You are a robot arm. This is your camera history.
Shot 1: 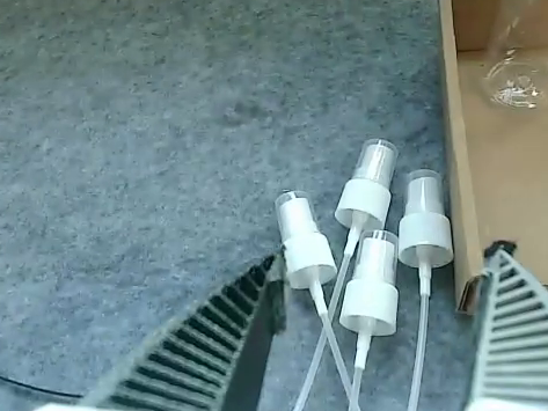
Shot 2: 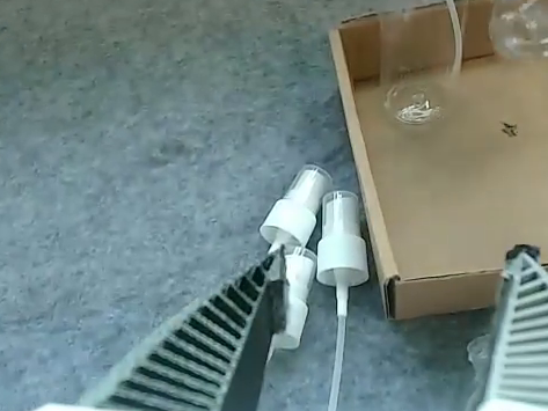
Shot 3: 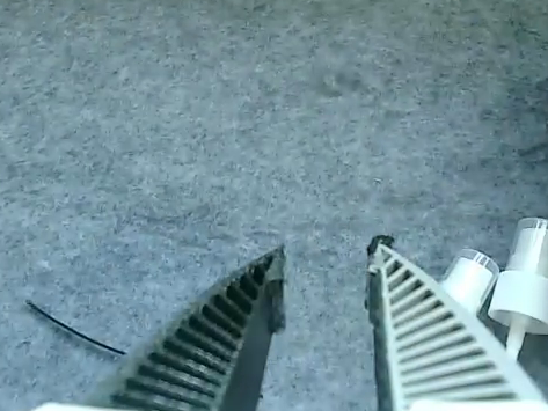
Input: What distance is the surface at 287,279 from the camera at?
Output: Estimated at 221 mm.
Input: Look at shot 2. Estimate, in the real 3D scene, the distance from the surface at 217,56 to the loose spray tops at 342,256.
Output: It's about 183 mm.
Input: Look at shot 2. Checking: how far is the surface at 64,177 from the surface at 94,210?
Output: Approximately 35 mm.
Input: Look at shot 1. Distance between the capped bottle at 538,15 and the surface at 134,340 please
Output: They're about 226 mm apart.
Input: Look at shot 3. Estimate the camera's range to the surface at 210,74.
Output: It's 277 mm away.
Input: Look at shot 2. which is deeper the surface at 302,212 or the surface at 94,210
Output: That would be the surface at 94,210.
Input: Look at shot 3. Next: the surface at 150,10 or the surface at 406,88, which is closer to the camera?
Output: The surface at 406,88 sits closer.
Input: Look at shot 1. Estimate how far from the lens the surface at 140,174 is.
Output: 285 mm from the camera.
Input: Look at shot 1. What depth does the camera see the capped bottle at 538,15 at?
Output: 216 mm.
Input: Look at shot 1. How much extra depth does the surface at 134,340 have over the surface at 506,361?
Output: I'd say 152 mm.
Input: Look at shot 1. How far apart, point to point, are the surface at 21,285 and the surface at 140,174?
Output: 79 mm or so.
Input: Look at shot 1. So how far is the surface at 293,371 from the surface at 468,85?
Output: My estimate is 170 mm.
